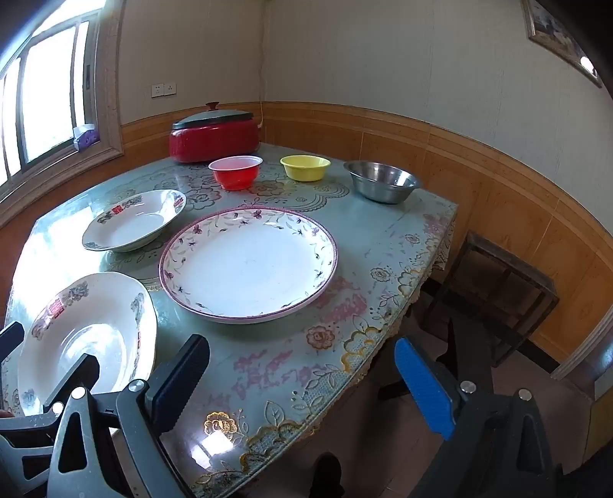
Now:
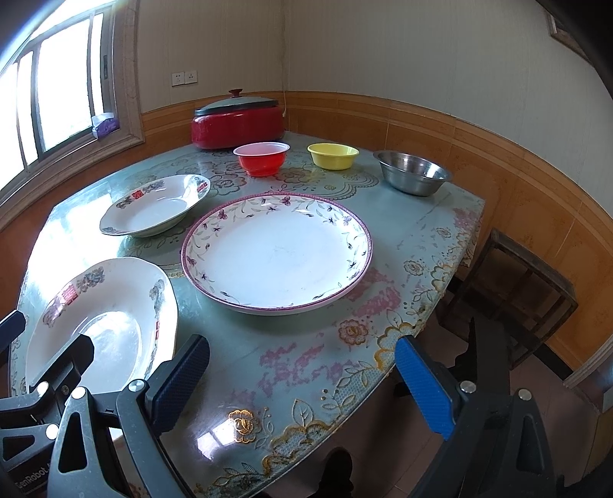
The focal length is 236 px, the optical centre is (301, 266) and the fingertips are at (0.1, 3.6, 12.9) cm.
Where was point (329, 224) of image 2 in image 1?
[298, 235]
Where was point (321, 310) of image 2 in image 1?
[290, 318]
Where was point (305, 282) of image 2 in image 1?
[274, 293]
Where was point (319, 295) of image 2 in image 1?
[287, 303]
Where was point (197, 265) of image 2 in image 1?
[174, 278]
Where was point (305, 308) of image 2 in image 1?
[274, 316]
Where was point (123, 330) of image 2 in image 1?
[108, 341]
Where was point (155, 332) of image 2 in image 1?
[137, 342]
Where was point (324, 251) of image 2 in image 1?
[292, 262]
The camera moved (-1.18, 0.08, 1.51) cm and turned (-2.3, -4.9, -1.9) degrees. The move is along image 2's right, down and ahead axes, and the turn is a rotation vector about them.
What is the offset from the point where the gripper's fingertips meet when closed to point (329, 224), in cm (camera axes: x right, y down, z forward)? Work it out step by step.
Same point in image 1: (298, 235)
Lens distortion: small
Corrected for the turn = (298, 235) rotated by (2.3, 4.9, 1.9) degrees = (319, 225)
Disparity in x = 319 - 329 = -10 px
Pixels from centre = 319 - 301 = 18 px
Depth = (focal length * move right - pixels from centre * move ahead) / disparity = (236 * (-1.18) - 18 * 1.51) / (-10) = (-278.48 - 27.18) / (-10) = -305.66 / (-10) = 30.6 cm
Right of the camera ≈ 3.7 cm
Down from the camera ≈ -5.6 cm
Offset = (right, down, depth) - fingertips = (3.7, -5.6, 30.6) - (0.1, 3.6, 12.9) = (3.6, -9.2, 17.7) cm
Would the fingertips close on that exact spot? no
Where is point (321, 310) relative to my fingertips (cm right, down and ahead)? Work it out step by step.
Same point in image 1: (290, 318)
Lens distortion: too large to triangulate
Estimated depth ≈ 21.6 cm
Right of the camera = (x - centre x) * depth / focal length = (321 - 301) * 21.6 / 236 = 1.8 cm
Down from the camera = (y - centre y) * depth / focal length = (310 - 266) * 21.6 / 236 = 4.0 cm
Offset = (right, down, depth) - fingertips = (1.8, 4.0, 21.6) - (0.1, 3.6, 12.9) = (1.7, 0.4, 8.7) cm
Would the fingertips close on that exact spot? no
